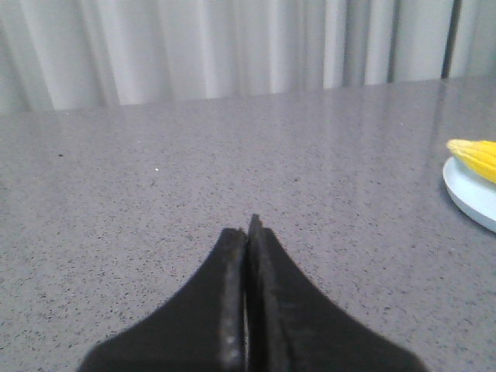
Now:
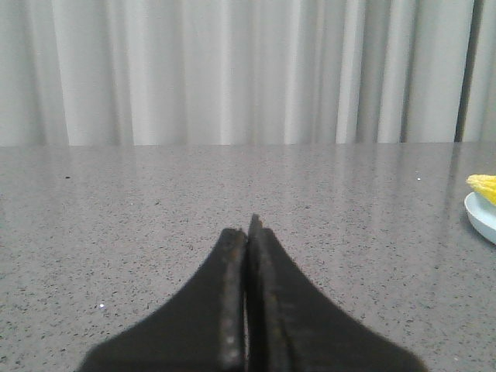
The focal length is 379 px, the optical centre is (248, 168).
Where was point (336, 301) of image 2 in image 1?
[324, 291]
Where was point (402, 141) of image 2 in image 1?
[389, 81]
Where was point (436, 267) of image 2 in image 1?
[413, 246]
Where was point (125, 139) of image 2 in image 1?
[110, 98]
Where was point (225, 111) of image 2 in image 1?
[210, 64]
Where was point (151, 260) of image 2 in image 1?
[155, 254]
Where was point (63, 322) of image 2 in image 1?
[87, 331]
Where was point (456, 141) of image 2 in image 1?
[443, 77]
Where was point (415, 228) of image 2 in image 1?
[396, 199]
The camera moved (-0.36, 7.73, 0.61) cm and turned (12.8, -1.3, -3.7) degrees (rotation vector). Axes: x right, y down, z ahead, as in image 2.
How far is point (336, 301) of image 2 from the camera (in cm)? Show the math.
Match in image 1: (324, 291)
Lens distortion: small
Corrected for the turn = (324, 291) rotated by (-12.8, 1.3, 3.7) degrees = (330, 400)
Disparity in y = 400 - 301 = 99 px
Pixels from centre = 400 - 168 = 232 px
Depth = (focal length * move down - pixels from centre * move ahead) / disparity = (379 * 7.73 - 232 * 0.61) / 99 = (2929.67 - 141.52) / 99 = 2788.15 / 99 = 28.2 cm
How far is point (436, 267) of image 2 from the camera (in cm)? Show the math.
Match in image 1: (413, 246)
Lens distortion: small
Corrected for the turn = (413, 246) rotated by (-12.8, 1.3, 3.7) degrees = (428, 354)
Disparity in y = 354 - 267 = 87 px
Pixels from centre = 354 - 168 = 186 px
Depth = (focal length * move down - pixels from centre * move ahead) / disparity = (379 * 7.73 - 186 * 0.61) / 87 = (2929.67 - 113.46) / 87 = 2816.21 / 87 = 32.4 cm
